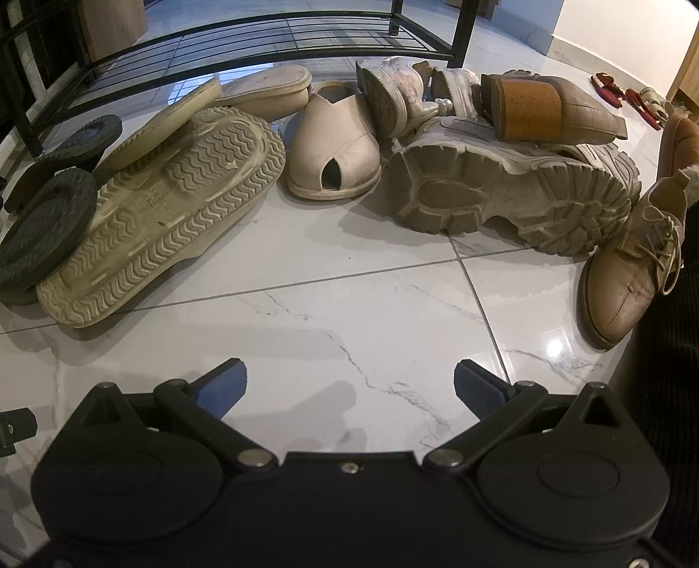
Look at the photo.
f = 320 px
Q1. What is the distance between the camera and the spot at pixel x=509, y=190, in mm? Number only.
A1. 248

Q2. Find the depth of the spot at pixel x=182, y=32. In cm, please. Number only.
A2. 50.8

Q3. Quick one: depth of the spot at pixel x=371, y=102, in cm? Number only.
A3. 31.4

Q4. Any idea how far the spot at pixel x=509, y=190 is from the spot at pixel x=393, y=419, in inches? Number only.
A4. 8.1

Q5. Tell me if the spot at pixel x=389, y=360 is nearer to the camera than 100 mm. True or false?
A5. false

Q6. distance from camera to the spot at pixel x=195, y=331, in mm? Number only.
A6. 231

